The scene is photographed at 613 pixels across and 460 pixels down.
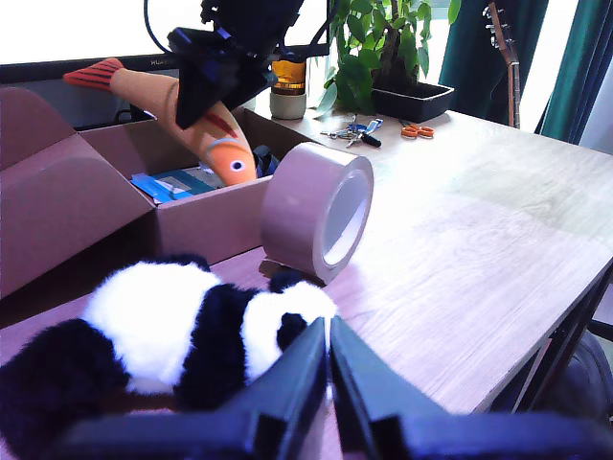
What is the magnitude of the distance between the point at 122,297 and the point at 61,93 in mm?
510

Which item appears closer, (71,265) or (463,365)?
(463,365)

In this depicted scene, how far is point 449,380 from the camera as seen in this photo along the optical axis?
287 mm

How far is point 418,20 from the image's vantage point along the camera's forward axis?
80.2cm

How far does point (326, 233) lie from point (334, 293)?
0.057 metres

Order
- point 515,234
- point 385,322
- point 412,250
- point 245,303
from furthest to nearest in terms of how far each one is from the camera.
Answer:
point 515,234, point 412,250, point 385,322, point 245,303

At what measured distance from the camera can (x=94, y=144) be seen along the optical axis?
1.518ft

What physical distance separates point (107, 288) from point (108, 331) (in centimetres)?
2.6

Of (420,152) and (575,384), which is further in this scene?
(575,384)

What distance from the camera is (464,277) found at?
1.265ft

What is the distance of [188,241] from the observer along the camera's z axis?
1.162 feet

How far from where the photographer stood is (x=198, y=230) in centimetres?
35.5

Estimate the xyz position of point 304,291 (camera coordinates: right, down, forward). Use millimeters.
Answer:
(-7, 30, 244)

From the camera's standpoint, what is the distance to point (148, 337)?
0.705 feet

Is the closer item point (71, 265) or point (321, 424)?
point (321, 424)

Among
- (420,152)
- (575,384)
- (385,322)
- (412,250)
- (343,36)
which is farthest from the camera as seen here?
(575,384)

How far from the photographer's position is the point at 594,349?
2.937ft

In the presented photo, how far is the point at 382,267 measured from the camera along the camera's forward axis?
0.391 metres

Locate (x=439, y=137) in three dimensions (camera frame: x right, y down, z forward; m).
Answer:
(0.201, -0.167, 0.716)

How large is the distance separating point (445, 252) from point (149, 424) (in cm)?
39.0

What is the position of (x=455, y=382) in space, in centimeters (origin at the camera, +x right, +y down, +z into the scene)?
(9.1, 9.5, 28.6)

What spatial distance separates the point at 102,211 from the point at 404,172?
0.393m

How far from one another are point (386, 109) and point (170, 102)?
47.9 centimetres
